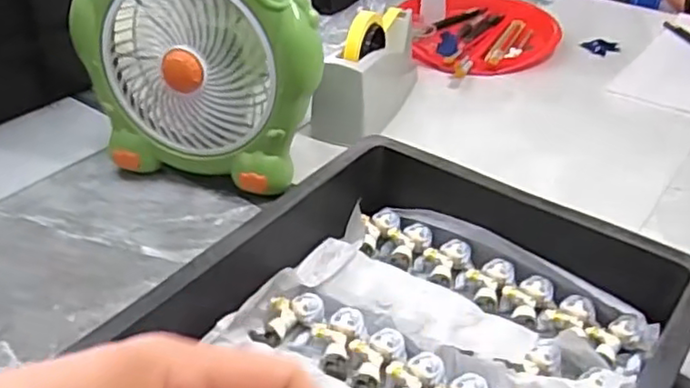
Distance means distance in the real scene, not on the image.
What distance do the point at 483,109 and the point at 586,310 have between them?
36.8cm

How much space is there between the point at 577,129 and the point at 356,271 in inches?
15.63

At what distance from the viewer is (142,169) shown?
680mm

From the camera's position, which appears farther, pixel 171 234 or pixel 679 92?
pixel 679 92

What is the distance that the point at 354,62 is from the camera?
73.1cm

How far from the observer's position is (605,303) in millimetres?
512

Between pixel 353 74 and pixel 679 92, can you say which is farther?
pixel 679 92

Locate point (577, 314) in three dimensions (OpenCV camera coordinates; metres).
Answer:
(0.184, 0.096, 0.515)

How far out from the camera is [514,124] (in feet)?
2.62

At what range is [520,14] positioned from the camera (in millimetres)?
1034

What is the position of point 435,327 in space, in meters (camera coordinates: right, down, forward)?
(0.070, 0.102, 0.495)

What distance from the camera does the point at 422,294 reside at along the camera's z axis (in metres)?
0.52

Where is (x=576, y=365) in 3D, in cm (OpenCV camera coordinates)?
(17.4, 12.9, 48.6)

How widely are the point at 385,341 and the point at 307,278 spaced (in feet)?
0.28

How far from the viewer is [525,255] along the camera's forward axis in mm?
559

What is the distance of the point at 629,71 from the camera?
2.863ft

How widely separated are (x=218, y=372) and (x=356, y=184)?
1.381 ft

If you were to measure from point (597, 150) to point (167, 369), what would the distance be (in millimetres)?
686

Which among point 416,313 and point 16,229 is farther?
point 16,229

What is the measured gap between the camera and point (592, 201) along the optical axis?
27.10 inches

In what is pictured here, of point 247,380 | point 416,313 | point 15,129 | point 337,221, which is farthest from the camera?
point 15,129

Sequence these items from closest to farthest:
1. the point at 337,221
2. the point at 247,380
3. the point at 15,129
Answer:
the point at 247,380 < the point at 337,221 < the point at 15,129

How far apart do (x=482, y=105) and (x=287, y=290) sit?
0.42m
